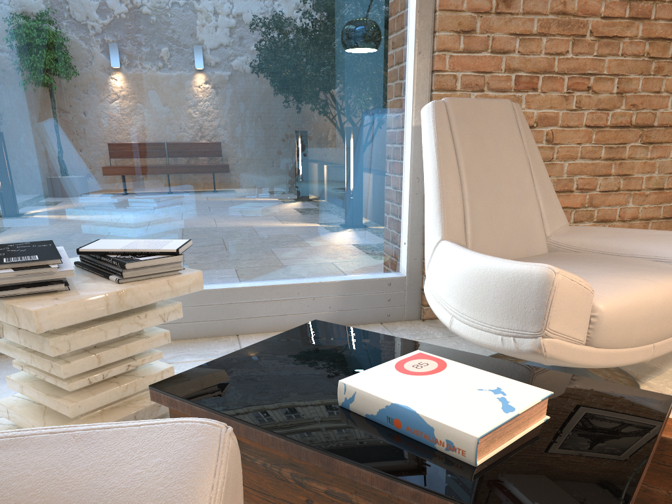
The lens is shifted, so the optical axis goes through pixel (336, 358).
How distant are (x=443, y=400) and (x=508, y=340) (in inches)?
25.2

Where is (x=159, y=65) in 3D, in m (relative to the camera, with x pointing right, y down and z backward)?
(-0.70, -1.16, -2.26)

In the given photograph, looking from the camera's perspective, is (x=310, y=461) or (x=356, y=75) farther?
(x=356, y=75)

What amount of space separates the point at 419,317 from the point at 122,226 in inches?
56.4

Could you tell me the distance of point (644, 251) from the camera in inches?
81.7

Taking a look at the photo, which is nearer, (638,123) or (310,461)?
(310,461)

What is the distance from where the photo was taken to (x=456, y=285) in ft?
5.97

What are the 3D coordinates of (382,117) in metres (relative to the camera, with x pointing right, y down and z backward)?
(0.20, -1.07, -2.53)

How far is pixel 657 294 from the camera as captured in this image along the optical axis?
1.69m

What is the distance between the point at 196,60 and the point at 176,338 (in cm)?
115

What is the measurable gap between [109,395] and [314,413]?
73cm

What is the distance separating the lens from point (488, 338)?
1.67 metres

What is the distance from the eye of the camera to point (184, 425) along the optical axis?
681 millimetres

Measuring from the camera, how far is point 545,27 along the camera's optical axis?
2471 mm

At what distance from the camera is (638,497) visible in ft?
3.85

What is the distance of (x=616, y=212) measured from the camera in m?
2.87

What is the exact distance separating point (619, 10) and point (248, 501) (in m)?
2.67

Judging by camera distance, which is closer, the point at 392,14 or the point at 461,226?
the point at 461,226

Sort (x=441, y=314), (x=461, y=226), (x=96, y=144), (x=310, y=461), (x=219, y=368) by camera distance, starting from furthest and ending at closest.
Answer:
1. (x=96, y=144)
2. (x=461, y=226)
3. (x=441, y=314)
4. (x=219, y=368)
5. (x=310, y=461)

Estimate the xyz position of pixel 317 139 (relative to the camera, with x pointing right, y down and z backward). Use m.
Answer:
(-0.08, -0.96, -2.50)

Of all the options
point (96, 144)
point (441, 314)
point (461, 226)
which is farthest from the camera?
point (96, 144)

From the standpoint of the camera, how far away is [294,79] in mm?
2395

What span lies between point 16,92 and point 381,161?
4.89 feet
